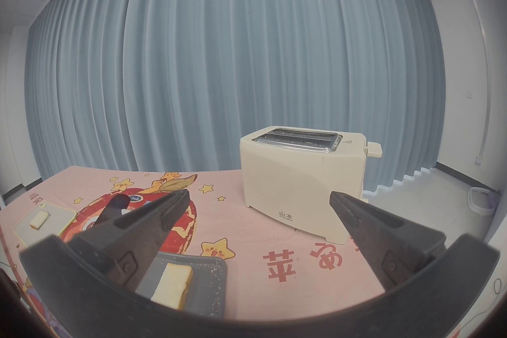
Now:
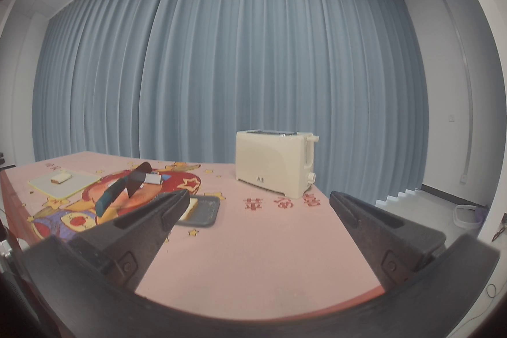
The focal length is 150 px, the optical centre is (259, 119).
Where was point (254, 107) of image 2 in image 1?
[258, 86]
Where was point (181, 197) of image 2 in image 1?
on the gripper
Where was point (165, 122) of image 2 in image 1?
[155, 115]
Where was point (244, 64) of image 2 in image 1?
[242, 33]
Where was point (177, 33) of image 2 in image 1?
[156, 7]
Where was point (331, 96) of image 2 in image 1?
[349, 67]
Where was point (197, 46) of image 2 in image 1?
[182, 19]
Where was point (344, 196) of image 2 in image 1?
on the gripper
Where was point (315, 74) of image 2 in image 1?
[329, 41]
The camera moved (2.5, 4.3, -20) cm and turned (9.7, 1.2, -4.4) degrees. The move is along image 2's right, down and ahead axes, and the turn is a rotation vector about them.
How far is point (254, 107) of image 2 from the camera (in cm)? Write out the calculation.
Same point in image 1: (258, 86)
Lens distortion: small
Corrected for the turn = (258, 86) rotated by (-9.7, -1.2, 4.4) degrees = (256, 112)
Disparity in y = 112 - 107 = 5 px, too small to triangulate
Depth ≈ 115.8 cm
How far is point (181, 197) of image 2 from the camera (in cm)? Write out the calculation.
Same point in image 1: it moves with the camera, so can't triangulate
Depth ≈ 8.3 cm
